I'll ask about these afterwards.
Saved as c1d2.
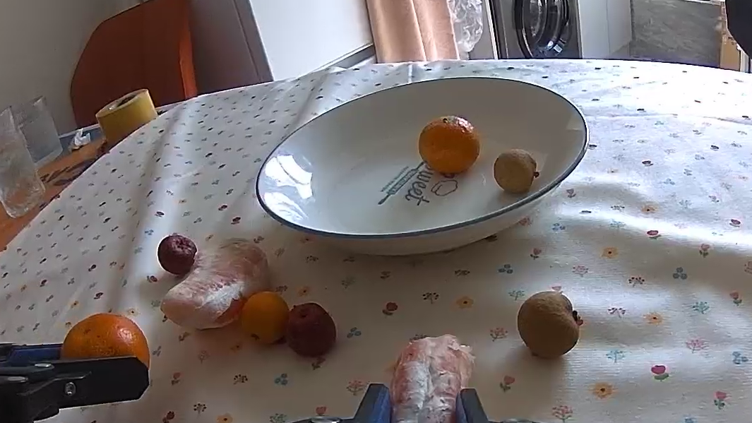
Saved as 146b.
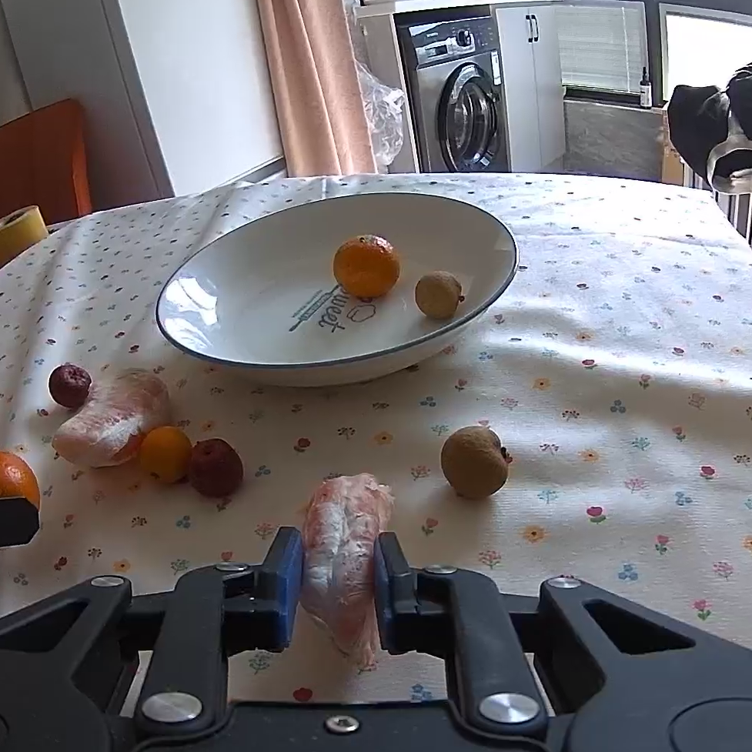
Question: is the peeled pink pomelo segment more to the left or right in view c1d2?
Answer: left

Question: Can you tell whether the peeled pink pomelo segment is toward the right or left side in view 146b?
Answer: left

